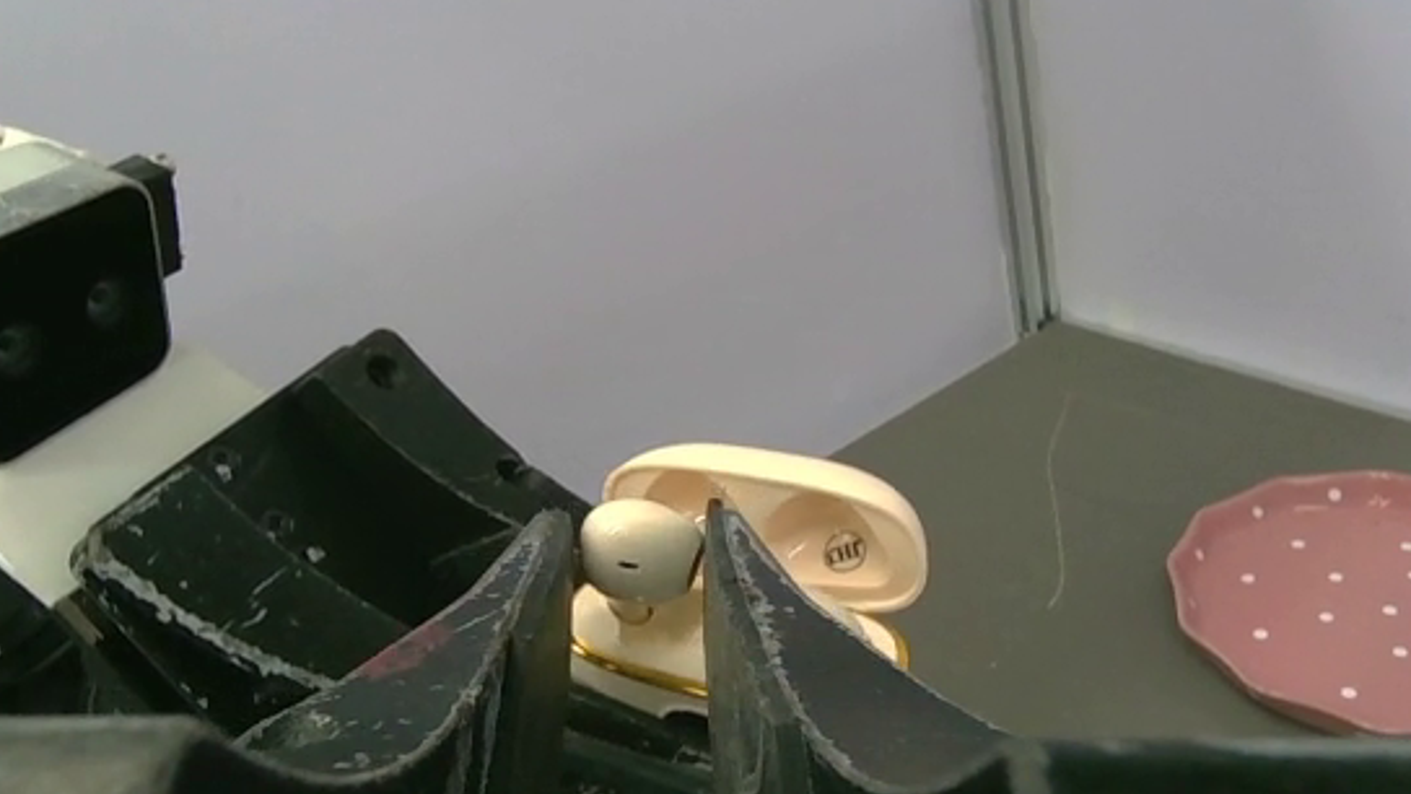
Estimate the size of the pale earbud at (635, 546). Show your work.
Real span ≈ 1.7 cm
Endpoints: (601, 505), (678, 596)
Span in pixels = √((678 − 601)² + (596 − 505)²) = 119 px
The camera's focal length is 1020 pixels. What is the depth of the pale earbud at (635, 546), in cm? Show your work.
Distance from the camera = focal length × real span ÷ span in pixels = 1020 × 1.7 ÷ 119 = 14.6 cm
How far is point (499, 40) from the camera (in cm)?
62.3
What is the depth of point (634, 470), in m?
0.161
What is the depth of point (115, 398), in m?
0.183
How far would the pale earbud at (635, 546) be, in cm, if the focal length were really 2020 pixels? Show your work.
Distance from the camera = focal length × real span ÷ span in pixels = 2020 × 1.7 ÷ 119 = 28.9 cm
